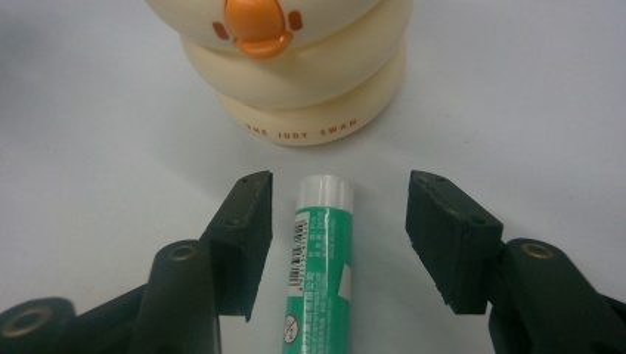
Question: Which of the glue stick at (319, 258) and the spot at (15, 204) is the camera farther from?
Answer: The spot at (15, 204) sits farther back.

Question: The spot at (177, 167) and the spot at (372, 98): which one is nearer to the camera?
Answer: The spot at (372, 98) is in front.

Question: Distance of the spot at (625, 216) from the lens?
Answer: Somewhere near 13.3cm.

